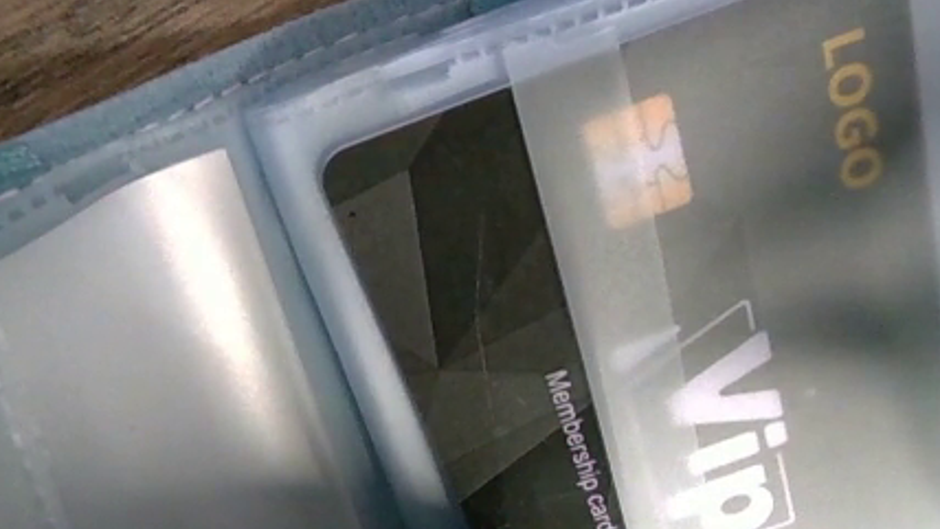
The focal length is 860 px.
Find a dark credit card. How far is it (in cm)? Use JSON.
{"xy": [763, 150], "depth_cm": 7.6}
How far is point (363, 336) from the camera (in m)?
0.079
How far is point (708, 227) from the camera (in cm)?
7.8
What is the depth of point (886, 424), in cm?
8.7
